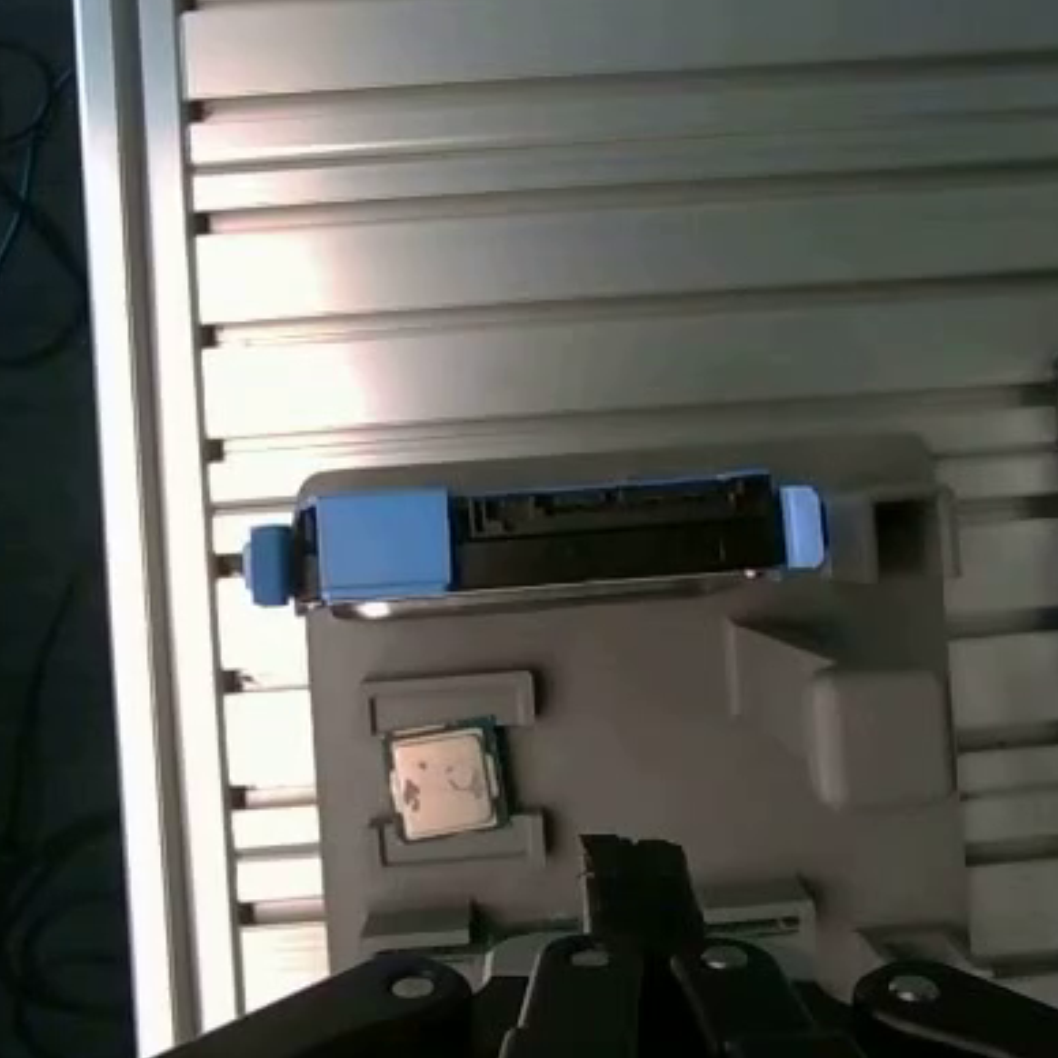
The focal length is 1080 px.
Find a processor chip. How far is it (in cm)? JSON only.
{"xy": [445, 781], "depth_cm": 35.0}
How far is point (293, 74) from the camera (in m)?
0.38
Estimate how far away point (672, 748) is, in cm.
36.5
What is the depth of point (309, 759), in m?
0.37
